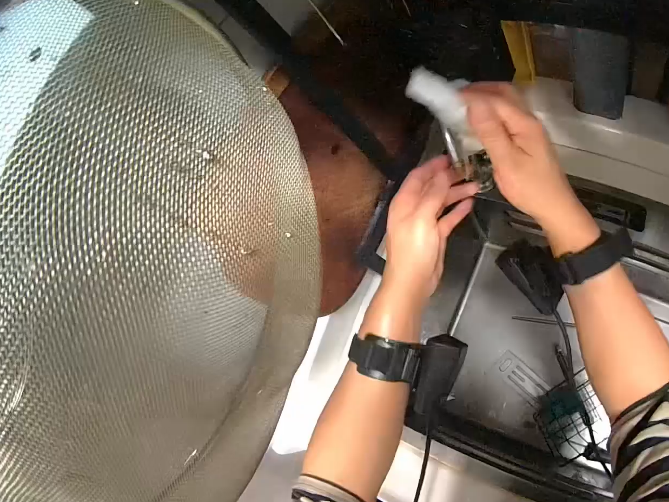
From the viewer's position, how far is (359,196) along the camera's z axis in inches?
14.60

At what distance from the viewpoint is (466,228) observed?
0.614m

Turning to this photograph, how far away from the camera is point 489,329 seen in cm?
55.7

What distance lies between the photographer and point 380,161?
381 mm

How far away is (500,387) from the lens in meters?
0.497

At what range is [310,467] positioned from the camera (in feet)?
0.840

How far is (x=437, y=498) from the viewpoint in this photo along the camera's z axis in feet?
1.099

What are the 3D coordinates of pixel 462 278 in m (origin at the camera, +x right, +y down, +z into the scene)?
(0.243, 0.051, 0.598)

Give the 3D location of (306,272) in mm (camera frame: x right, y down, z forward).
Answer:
(-13, 9, 150)

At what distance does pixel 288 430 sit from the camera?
1.444 feet

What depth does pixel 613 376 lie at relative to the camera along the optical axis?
18.5cm

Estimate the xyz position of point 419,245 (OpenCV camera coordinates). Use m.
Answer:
(0.069, -0.005, 0.267)
